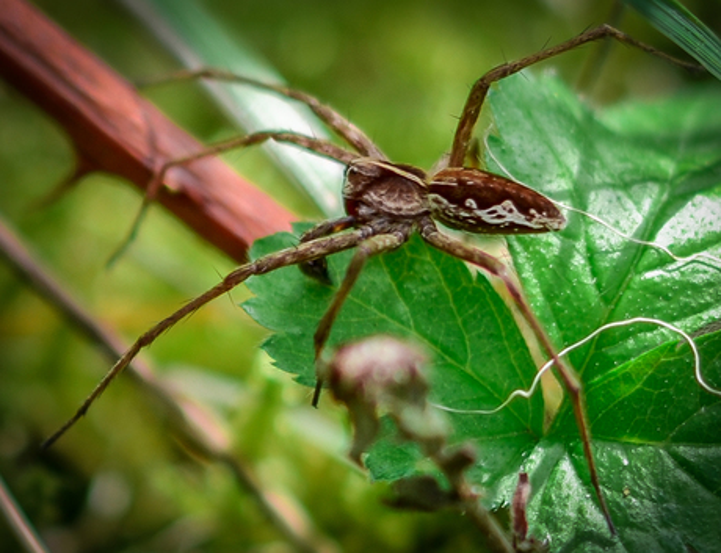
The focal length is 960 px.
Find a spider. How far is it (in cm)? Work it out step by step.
Position in the image: (397, 218)
Endpoints: (44, 444), (693, 68)
Span in the image = √((693 - 44)² + (444 - 68)²) = 750 px
Real span ≈ 4.1 cm
Distance from the camera = focal length · real span / span in the image = 960 · 4.1 / 750 = 5.2 cm
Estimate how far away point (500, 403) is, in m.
0.045
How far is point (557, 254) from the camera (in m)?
0.048
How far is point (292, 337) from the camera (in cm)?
4.6
